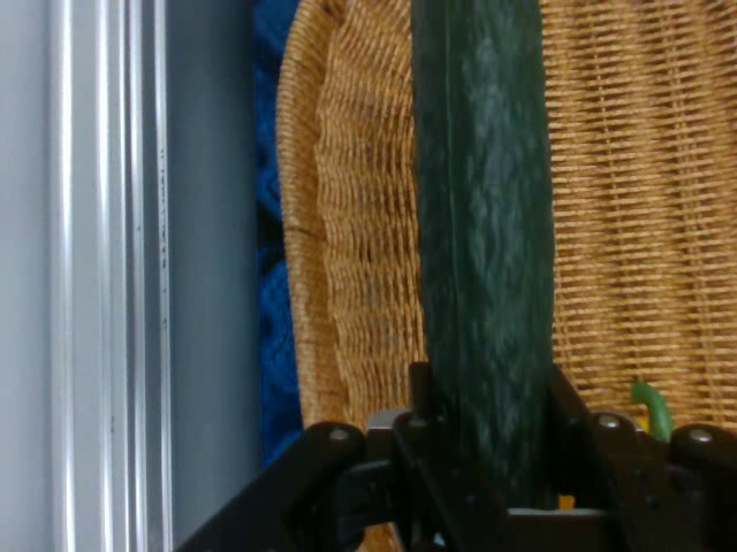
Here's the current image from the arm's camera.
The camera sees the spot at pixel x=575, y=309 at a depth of 0.319 metres.
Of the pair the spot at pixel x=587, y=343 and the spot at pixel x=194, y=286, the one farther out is the spot at pixel x=194, y=286.
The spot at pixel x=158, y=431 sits 0.509 metres from the camera.
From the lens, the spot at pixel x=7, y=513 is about 0.429 metres away.
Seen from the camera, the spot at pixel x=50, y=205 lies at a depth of 0.465 metres.
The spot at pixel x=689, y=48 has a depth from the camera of 0.315 metres.
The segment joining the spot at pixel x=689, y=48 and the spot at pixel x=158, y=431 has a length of 0.415 metres.
